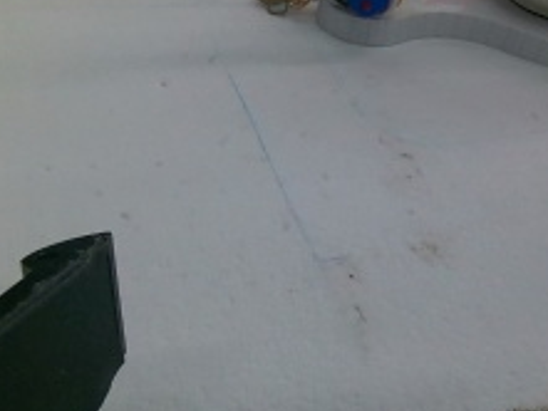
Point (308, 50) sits 30.1 centimeters from the camera.
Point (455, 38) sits 32.3 centimeters from the camera.
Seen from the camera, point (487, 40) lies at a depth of 31.8 centimeters.
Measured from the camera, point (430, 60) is 30.1 centimeters away.
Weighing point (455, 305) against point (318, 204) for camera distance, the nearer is point (455, 305).
